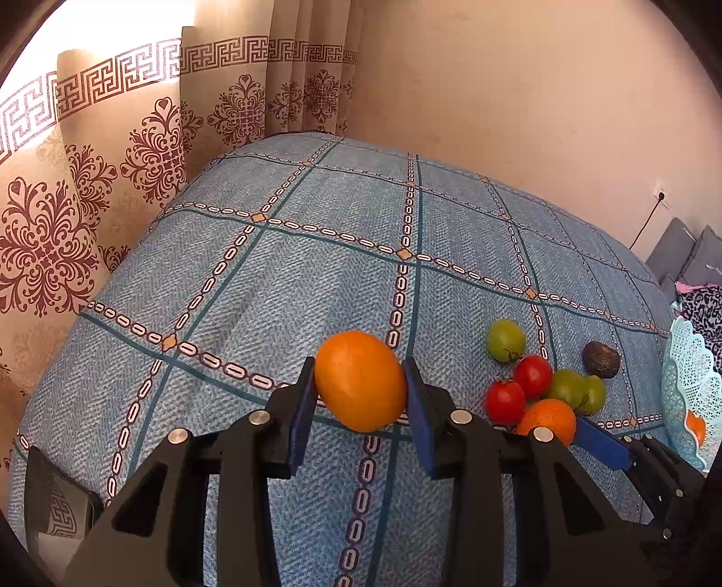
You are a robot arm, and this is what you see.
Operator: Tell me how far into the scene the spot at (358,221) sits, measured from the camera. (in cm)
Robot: Looks like 23.9 cm.
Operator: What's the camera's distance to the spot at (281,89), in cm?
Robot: It's about 40.8 cm away.
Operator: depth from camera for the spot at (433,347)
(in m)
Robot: Depth: 0.171 m.
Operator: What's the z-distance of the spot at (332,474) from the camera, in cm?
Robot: Roughly 11.3 cm.
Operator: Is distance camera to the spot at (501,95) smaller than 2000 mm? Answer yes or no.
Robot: yes
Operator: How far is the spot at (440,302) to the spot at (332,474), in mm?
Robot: They're about 136 mm apart.
